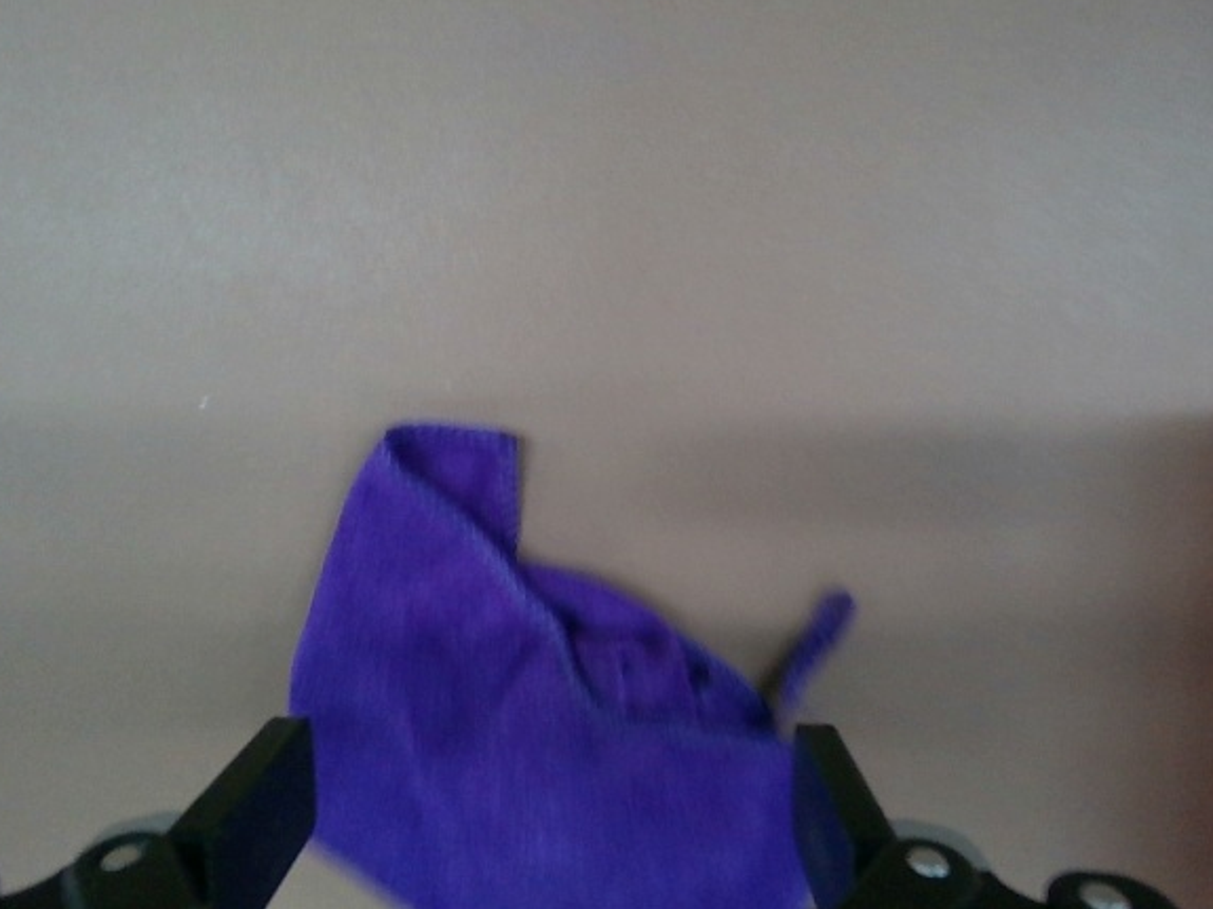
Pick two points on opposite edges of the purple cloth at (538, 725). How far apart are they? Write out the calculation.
Real size: about 12.6 cm
Endpoints: (375, 882), (652, 617)
Apparent size = sqrt((652 - 375)^2 + (882 - 617)^2) = 383 px
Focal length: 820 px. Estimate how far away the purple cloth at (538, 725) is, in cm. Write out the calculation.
Depth = focal length * real size / apparent size = 820 * 12.6 / 383 = 27.0 cm
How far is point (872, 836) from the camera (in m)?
0.113
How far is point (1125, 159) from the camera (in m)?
0.250
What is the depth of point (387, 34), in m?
0.243
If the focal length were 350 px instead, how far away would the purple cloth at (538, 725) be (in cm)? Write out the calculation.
Depth = focal length * real size / apparent size = 350 * 12.6 / 383 = 11.5 cm
